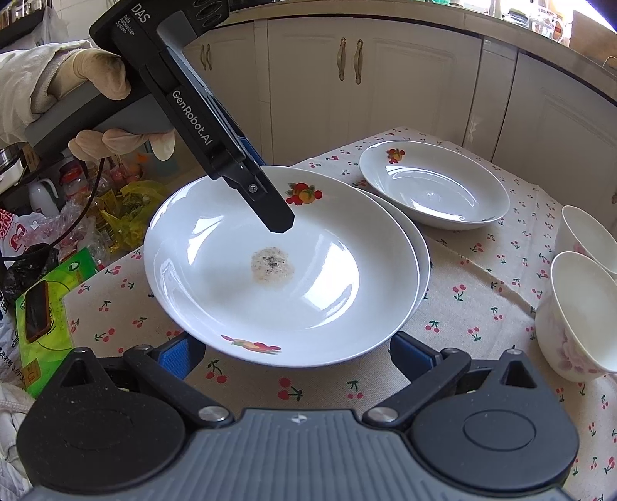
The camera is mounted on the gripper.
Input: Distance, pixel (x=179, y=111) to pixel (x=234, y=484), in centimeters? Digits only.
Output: 14.6
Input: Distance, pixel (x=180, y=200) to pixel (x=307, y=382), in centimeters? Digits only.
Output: 13.7
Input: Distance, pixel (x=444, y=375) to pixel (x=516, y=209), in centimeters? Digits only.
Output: 35.5
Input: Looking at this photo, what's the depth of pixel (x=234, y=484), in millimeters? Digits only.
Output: 37
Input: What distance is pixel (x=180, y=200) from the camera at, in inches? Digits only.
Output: 6.5
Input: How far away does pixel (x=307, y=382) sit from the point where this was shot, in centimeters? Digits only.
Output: 16.5
